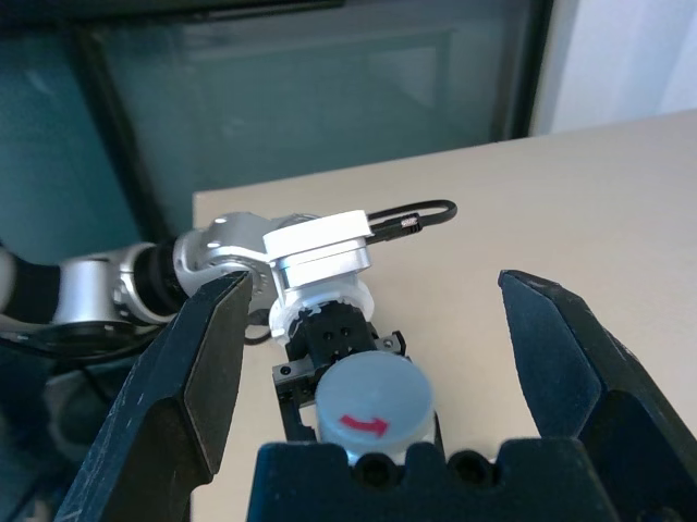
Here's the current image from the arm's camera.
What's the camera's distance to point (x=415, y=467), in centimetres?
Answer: 6 centimetres
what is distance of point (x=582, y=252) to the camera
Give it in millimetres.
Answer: 512 millimetres
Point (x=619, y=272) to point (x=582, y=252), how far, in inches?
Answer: 2 inches
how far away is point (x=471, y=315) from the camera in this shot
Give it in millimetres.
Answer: 443 millimetres
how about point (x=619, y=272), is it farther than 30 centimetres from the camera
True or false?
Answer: true
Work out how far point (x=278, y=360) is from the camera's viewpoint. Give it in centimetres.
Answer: 41 centimetres
